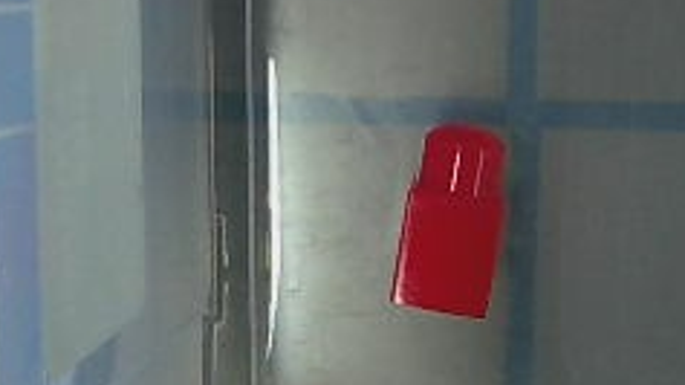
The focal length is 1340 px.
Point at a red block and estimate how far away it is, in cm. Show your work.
Location: (455, 201)
Edge pixels: (437, 312), (473, 127)
Size in pixels = sqrt((473 - 437)^2 + (312 - 127)^2) = 188 px
True size: about 5.9 cm
Distance from the camera = focal length * true size / size in pixels = 1340 * 5.9 / 188 = 42.1 cm
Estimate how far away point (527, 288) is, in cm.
45.1
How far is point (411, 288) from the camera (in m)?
0.42
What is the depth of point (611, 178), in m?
0.45
